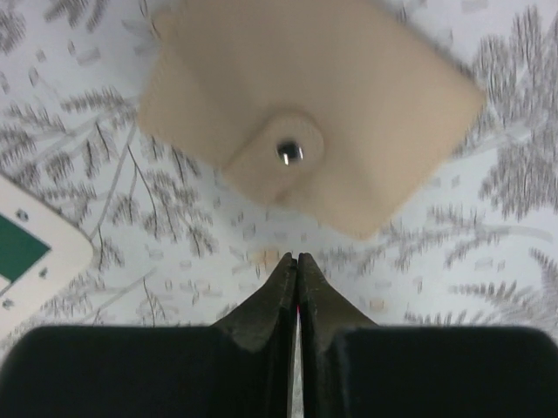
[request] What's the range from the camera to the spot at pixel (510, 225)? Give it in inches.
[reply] 6.8
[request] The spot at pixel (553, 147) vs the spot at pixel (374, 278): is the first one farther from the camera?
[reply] no
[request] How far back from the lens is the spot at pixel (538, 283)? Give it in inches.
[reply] 7.5
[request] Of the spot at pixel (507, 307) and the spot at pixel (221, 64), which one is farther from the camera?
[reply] spot at pixel (507, 307)
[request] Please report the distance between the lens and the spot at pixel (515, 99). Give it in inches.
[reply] 5.6
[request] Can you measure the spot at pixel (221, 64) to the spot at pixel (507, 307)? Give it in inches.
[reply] 7.7
